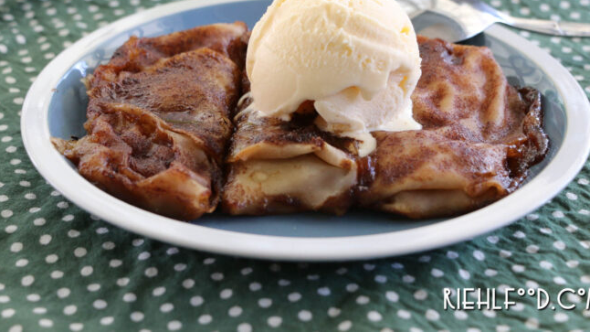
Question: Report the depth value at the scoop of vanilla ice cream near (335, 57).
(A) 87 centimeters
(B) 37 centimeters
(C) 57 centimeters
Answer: B

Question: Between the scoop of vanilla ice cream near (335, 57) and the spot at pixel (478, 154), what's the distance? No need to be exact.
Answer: 6 centimeters.

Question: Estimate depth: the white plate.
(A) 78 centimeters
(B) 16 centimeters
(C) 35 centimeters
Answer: C

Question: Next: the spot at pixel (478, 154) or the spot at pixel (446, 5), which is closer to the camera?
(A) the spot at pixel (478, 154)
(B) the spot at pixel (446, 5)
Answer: A

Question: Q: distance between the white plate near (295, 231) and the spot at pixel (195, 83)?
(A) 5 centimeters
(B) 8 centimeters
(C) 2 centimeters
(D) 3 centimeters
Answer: B

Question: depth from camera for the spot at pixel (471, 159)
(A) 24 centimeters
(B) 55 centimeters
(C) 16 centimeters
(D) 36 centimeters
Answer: D

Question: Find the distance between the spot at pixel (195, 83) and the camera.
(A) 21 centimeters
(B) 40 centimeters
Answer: B

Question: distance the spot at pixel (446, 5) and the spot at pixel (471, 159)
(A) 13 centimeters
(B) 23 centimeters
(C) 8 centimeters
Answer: A

